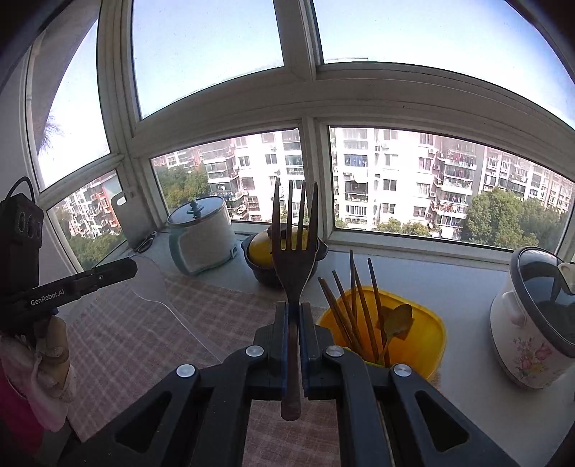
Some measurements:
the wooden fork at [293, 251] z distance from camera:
136 mm
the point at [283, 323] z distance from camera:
97 mm
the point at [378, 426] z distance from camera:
42 mm
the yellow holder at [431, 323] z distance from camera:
213 mm
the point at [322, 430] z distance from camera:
230 mm
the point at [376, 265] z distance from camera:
505 mm
